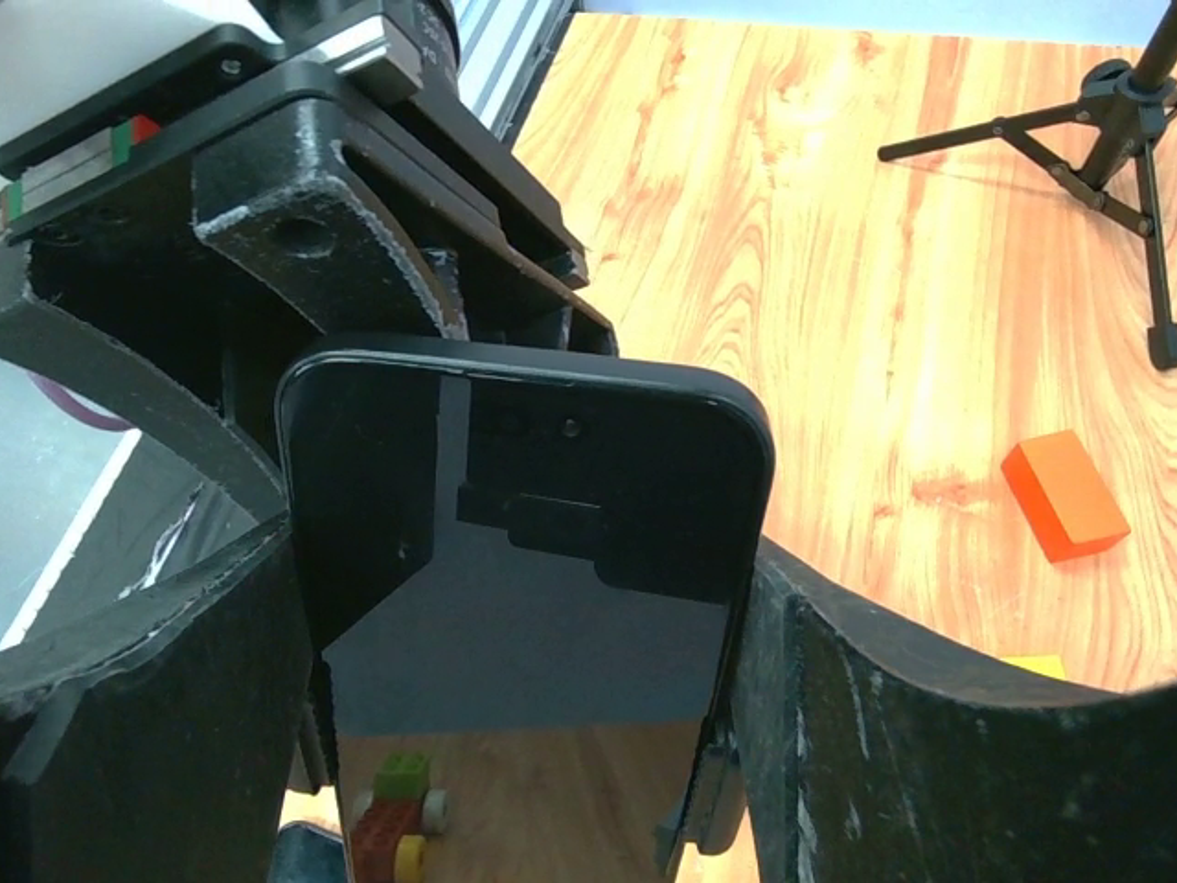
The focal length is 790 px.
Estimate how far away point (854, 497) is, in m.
0.372
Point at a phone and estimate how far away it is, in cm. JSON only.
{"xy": [528, 486], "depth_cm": 11.3}
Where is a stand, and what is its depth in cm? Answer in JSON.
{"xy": [1130, 102], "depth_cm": 36.2}
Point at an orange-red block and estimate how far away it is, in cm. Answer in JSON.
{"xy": [1060, 488], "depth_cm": 33.4}
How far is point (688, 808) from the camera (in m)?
0.143
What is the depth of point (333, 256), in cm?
10.5
